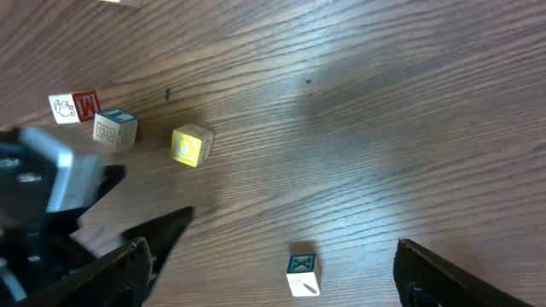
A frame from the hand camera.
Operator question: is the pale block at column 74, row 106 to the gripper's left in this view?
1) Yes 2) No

1

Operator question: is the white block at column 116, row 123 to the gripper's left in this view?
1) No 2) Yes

2

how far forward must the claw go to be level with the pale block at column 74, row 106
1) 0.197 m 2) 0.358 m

1

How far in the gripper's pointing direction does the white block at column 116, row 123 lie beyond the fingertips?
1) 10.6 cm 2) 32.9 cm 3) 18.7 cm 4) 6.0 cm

3

